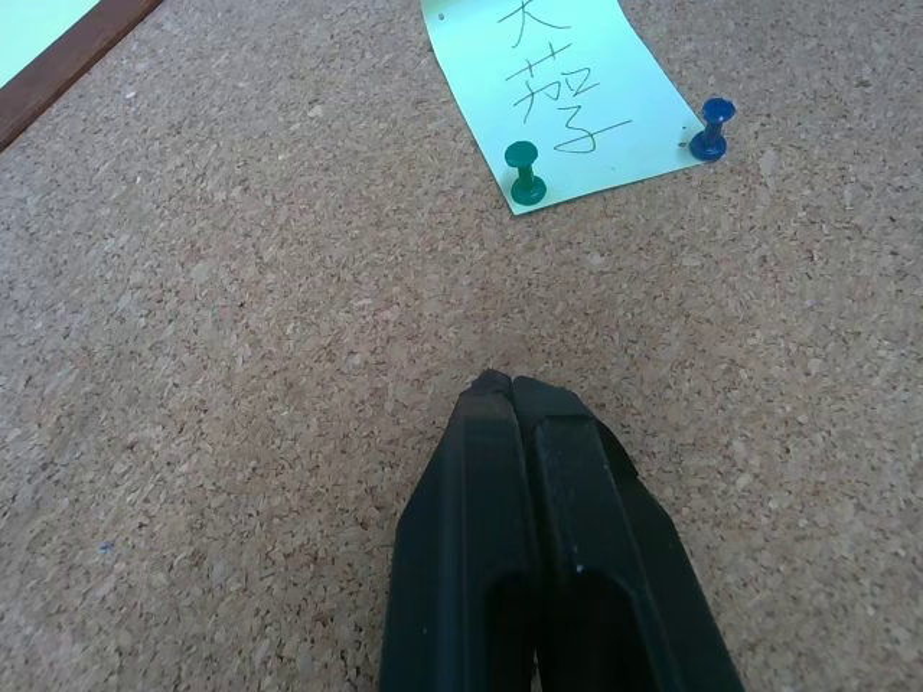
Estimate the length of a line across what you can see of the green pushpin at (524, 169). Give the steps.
Real size ≈ 1.4 cm
Edge pixels: (520, 142), (530, 205)
Size in the image = sqrt((530 - 520)^2 + (205 - 142)^2) = 64 px
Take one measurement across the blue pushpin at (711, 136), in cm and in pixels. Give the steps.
Real size ≈ 1.3 cm
Edge pixels: (703, 161), (724, 100)
Size in the image = sqrt((724 - 703)^2 + (161 - 100)^2) = 65 px
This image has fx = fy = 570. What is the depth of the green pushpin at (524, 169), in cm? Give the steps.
Distance from the camera = focal length * real size / size in the image = 570 * 1.4 / 64 = 12.5 cm
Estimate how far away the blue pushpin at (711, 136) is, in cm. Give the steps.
Distance from the camera = focal length * real size / size in the image = 570 * 1.3 / 65 = 11.4 cm
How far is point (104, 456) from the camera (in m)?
0.11
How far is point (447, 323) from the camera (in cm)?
11.5
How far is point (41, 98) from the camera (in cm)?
16.2
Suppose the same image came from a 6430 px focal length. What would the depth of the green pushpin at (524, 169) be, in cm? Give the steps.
Distance from the camera = focal length * real size / size in the image = 6430 * 1.4 / 64 = 140.7 cm
